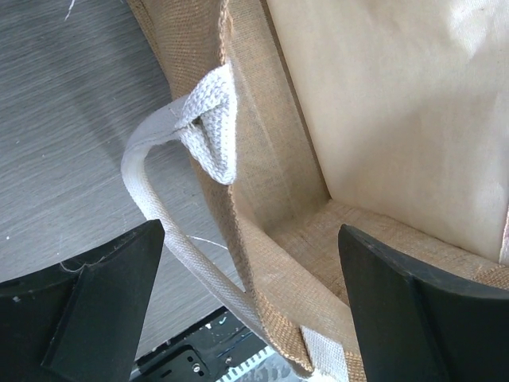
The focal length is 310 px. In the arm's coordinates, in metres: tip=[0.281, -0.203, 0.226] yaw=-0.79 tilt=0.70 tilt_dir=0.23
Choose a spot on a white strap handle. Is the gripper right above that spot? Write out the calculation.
White strap handle: pixel (209, 138)
Spot straight below the gripper: (173, 154)
Gap right in the image ≈ -0.029 m (as if seen from straight overhead; perspective puts the point's pixel right of the landing spot)
Gap up in the image ≈ 0.047 m
Image right, in the arm's axes = (cos(yaw), sin(yaw)) = (cos(-0.79), sin(-0.79)) = (0.704, -0.710)
Image up, in the arm's axes = (-sin(yaw), cos(yaw)) = (0.710, 0.704)
Move = gap right × image right + gap up × image up = -0.029 × (0.704, -0.710) + 0.047 × (0.710, 0.704) = (0.013, 0.054) m
New position = tip + move = (0.281, -0.203) + (0.013, 0.054) = (0.294, -0.149) m
Length of the move = √(0.013² + 0.054²) = 0.056 m
Lined up (within 0.02 m)? 0.056 ≥ 0.02, so no
